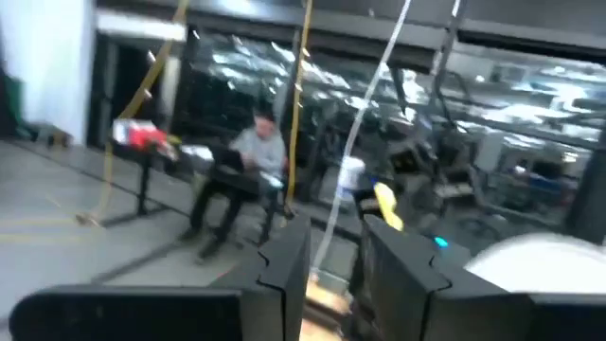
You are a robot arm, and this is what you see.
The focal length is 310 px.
1. For this image, determine the depth of the spot at pixel (536, 152). [metres] No need to be exact. Just the number.
3.1
2. Find the real distance, not the image one, between the spot at pixel (536, 152) and the spot at pixel (15, 188). [metres] No need to be exact. Just the number.
5.2
3. What's the range from the camera to the spot at pixel (357, 272)? [metres] No need to be exact. Just the number.
1.2
4. distance from camera to the spot at pixel (151, 136)? [metres] No need to be exact. Just the number.
2.7
5. How far does the camera sit from the spot at pixel (318, 61)? [metres] No need to be exact. Just the number.
3.4
6. Estimate depth: the spot at pixel (71, 104). [metres] No need to be exact. Just the number.
4.2
